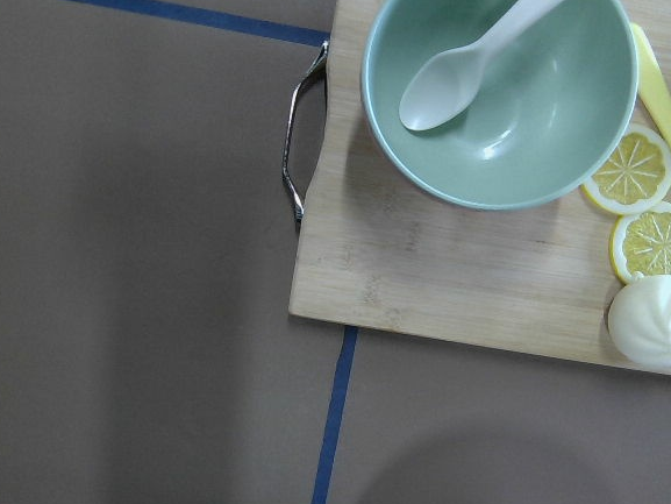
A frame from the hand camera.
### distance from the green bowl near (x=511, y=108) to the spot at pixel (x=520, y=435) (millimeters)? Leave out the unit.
215

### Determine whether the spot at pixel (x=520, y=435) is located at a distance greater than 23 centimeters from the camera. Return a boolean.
true

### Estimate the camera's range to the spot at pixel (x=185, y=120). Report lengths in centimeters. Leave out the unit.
34.9

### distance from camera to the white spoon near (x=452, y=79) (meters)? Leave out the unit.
0.305

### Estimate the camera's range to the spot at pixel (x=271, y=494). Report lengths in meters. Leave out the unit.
0.362

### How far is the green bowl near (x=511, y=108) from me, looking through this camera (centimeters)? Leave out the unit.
32.1

